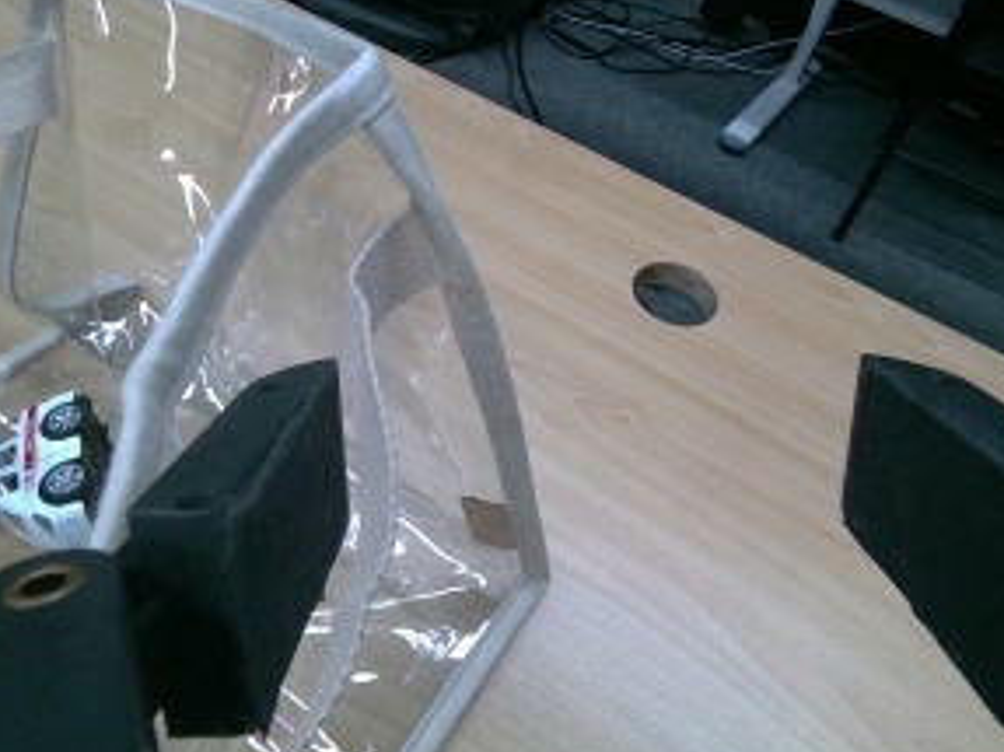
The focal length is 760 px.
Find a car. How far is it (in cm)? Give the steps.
Location: (47, 463)
Endpoints: (25, 537), (64, 392)
Span in the image = √((64 − 25)² + (537 − 392)²) = 150 px
Physical span ≈ 5.3 cm
Depth = focal length × physical span / span in the image = 760 × 5.3 / 150 = 26.9 cm
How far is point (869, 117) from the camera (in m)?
1.827
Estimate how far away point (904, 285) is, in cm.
145.6
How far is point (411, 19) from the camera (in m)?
1.673
